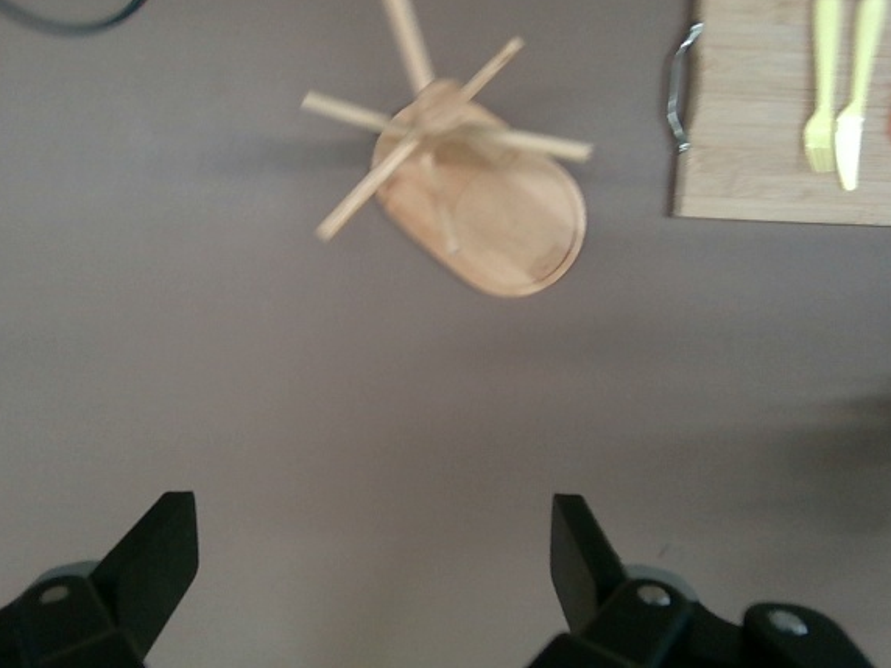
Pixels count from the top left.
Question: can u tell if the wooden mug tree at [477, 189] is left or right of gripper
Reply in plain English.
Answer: From the hand's current position, the wooden mug tree at [477, 189] is to the right.

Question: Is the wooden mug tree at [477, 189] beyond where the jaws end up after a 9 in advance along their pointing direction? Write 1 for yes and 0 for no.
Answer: 1

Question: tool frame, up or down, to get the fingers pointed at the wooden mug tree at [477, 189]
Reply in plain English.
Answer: For pointing at the wooden mug tree at [477, 189], the required vertical shift in the gripper frame is up.

